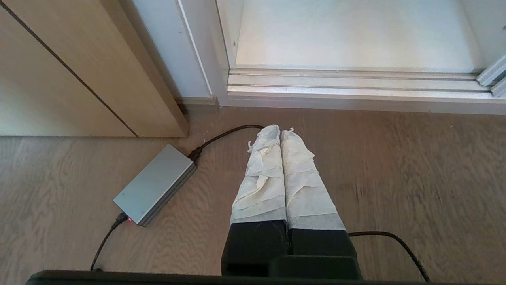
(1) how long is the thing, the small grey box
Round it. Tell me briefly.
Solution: Best guess, 0.21 m.
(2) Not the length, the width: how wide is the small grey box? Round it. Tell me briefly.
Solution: 0.11 m wide.
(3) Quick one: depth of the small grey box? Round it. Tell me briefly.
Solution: 0.68 m.
